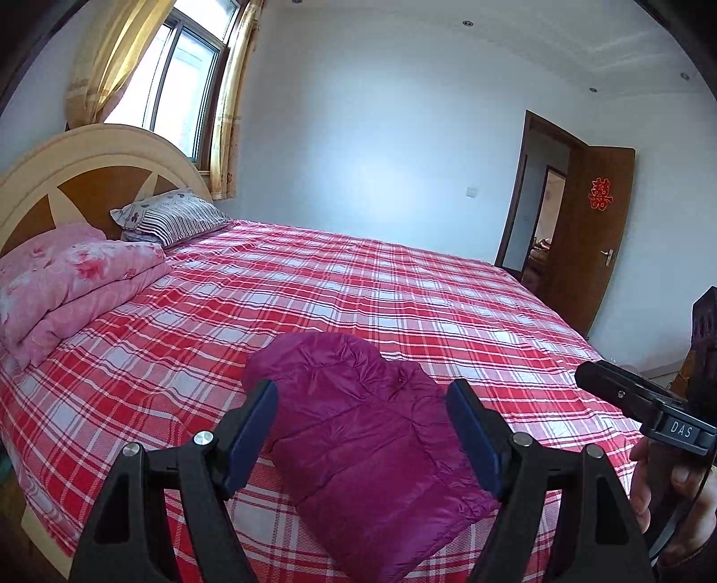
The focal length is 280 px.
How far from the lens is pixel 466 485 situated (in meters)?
0.21

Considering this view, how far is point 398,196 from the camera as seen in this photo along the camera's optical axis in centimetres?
216.4

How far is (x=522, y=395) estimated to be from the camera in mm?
456

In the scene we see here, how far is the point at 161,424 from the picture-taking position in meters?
0.26

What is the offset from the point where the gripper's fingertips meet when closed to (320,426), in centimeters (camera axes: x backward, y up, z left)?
(-12.7, -8.5, 4.1)

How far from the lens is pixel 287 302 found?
0.64 metres

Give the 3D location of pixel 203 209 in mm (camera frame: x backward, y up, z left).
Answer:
(-1107, 470, 760)

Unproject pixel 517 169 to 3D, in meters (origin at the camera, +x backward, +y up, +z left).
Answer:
(-1.995, 1.259, -1.429)

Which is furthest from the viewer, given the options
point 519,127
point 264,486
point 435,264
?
point 519,127

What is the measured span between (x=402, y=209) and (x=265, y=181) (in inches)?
47.69

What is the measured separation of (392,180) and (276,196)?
99.8 centimetres

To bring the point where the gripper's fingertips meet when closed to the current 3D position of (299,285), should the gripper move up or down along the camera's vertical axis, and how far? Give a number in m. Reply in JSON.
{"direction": "up", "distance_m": 0.094}

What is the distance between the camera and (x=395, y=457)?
0.24m

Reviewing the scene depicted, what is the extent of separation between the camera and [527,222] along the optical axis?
3609 mm

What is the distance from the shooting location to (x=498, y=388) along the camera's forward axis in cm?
46.8

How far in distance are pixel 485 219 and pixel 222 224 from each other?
6.941ft

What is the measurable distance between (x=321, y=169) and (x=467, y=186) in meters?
1.25

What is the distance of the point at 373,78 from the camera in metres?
1.70

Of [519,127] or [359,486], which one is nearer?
[359,486]

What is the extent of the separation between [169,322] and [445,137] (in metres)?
2.34

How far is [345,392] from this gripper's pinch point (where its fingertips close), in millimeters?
181

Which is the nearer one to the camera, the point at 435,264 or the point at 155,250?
the point at 155,250

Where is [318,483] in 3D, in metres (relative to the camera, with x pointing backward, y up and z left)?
(-0.210, -0.159, 0.039)

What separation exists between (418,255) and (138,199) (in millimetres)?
1402

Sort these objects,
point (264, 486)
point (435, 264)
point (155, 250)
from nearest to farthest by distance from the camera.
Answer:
point (264, 486) < point (155, 250) < point (435, 264)

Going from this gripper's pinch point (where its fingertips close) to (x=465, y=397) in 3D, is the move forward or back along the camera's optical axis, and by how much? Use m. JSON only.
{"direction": "back", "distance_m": 0.031}

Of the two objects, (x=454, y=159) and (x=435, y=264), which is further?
(x=454, y=159)
